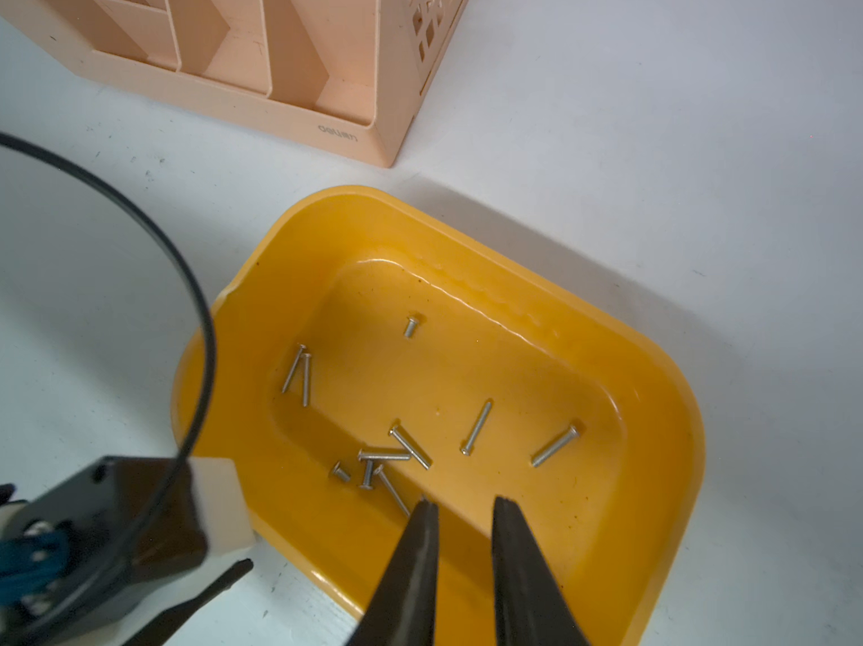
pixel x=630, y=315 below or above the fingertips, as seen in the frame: Above
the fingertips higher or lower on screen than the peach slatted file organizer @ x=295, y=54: Lower
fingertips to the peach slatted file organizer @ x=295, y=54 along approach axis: 0.264 m
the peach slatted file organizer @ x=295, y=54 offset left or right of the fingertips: Left: 0.121 m
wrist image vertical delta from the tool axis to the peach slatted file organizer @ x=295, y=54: Up: 0.119 m
